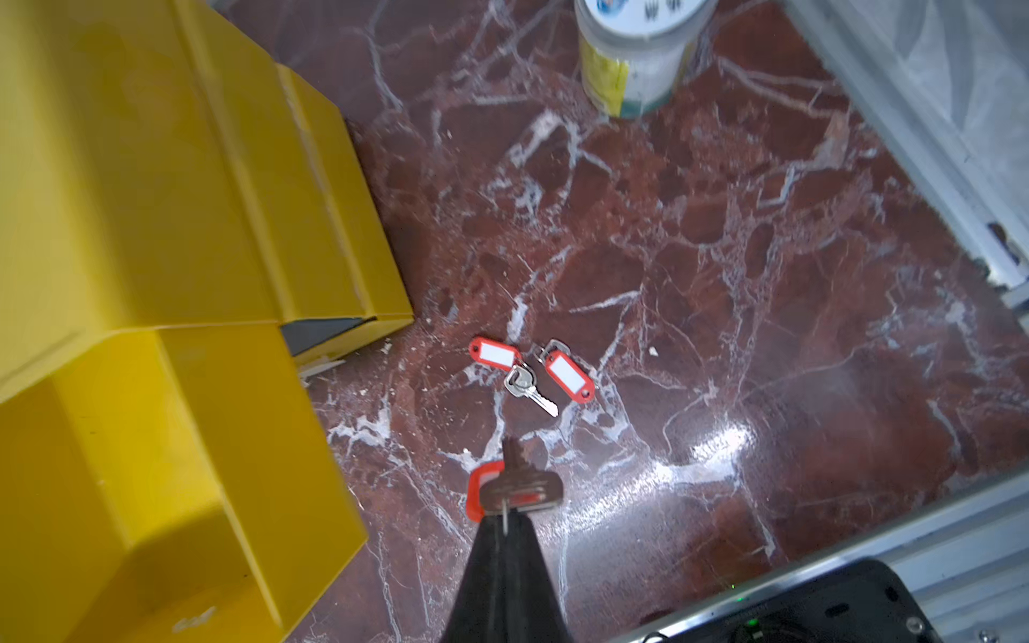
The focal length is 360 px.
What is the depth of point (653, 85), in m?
0.251
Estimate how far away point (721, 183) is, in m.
0.278
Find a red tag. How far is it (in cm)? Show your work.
Location: (487, 351)
Edge pixels: (469, 346), (519, 362)
Size in pixels = √((519 - 469)² + (362 - 346)²) = 52 px
True size ≈ 4.9 cm
Distance from the camera = focal length × true size / size in pixels = 360 × 4.9 / 52 = 33.9 cm
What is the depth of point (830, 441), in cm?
26.7
